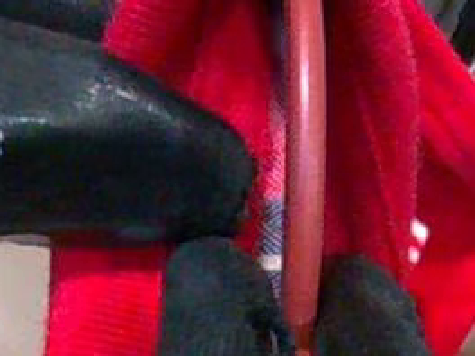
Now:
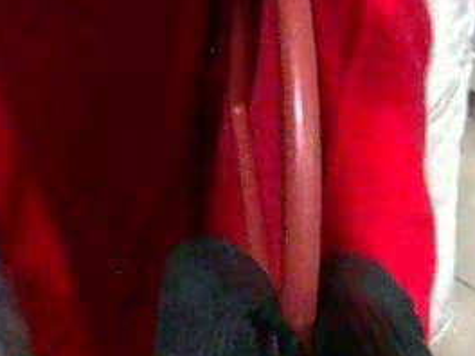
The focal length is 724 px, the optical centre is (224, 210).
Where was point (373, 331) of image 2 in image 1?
on the gripper
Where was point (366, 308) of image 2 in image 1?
on the gripper
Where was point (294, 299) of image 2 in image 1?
on the gripper
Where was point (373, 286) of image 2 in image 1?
on the gripper
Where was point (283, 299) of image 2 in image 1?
on the gripper
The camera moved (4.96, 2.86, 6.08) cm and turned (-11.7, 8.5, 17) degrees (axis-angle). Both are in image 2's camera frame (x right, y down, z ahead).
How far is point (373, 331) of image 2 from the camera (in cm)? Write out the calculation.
Match in image 1: it moves with the camera, so can't triangulate
Depth ≈ 7.5 cm
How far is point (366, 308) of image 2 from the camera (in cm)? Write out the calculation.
Match in image 1: it moves with the camera, so can't triangulate
Depth ≈ 7.8 cm
